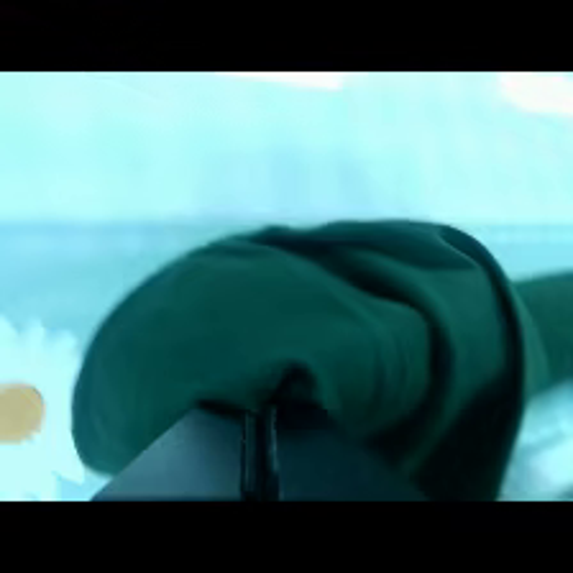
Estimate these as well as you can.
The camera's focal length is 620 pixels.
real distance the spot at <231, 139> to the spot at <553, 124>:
518 mm
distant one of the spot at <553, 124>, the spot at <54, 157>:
The spot at <553, 124>
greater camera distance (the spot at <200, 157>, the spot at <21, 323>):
The spot at <200, 157>
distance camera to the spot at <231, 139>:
532 mm
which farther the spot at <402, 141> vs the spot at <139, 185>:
The spot at <402, 141>
